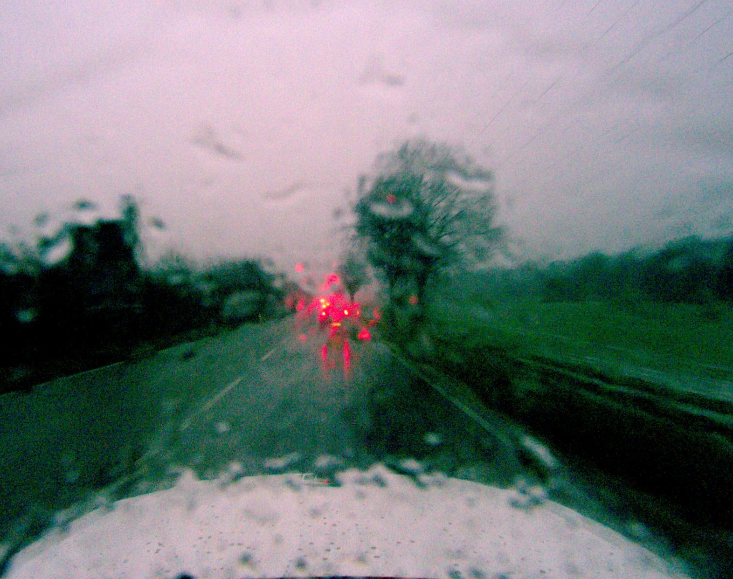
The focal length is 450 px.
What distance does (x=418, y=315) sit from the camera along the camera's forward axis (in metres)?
28.0

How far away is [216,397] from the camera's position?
7.23 metres

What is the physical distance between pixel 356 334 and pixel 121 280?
435 inches

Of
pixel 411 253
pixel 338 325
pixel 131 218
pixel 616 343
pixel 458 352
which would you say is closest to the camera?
pixel 458 352

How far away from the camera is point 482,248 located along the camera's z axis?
25001 mm

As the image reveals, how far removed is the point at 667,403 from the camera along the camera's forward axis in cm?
1342

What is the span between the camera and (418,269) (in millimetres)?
27874

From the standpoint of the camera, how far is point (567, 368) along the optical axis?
67.3ft

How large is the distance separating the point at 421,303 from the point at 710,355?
1533 cm

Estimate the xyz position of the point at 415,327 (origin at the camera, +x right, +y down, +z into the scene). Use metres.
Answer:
(2.84, 2.31, 27.82)

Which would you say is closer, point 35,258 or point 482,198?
point 482,198

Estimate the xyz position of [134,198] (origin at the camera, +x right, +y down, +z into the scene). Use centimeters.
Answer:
(-930, -360, 1733)

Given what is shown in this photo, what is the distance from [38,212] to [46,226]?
101cm

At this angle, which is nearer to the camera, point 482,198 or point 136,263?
point 136,263

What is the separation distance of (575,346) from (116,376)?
29.3m

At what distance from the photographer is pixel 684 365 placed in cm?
2210

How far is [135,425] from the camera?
18.3ft

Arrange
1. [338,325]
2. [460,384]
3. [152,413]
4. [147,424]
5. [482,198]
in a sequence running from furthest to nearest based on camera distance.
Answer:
[482,198] → [338,325] → [460,384] → [152,413] → [147,424]

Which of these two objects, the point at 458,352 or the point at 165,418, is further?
the point at 458,352

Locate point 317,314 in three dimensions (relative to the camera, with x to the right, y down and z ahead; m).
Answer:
(-2.51, 1.25, 22.46)

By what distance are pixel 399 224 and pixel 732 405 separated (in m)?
16.0

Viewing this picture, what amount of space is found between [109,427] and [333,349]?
17.1 meters

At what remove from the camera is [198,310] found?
3605 cm
